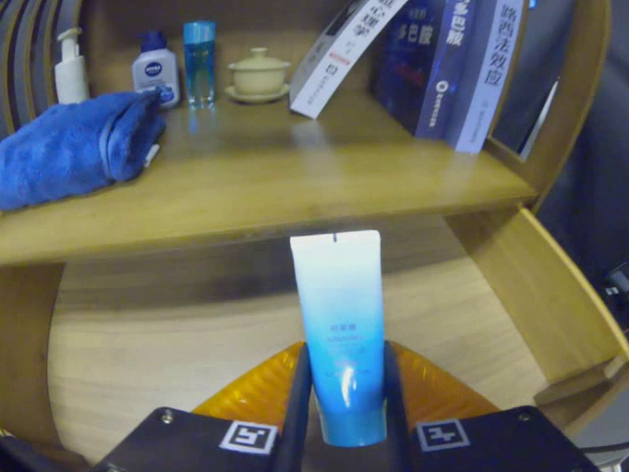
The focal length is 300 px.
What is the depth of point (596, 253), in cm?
82.3
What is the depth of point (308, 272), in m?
0.122
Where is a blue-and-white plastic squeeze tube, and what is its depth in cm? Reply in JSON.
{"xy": [339, 332], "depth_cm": 12.1}
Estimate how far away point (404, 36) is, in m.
0.282
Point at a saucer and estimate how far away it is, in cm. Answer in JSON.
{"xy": [258, 99], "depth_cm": 32.5}
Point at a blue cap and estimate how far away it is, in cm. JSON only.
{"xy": [153, 41], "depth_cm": 23.8}
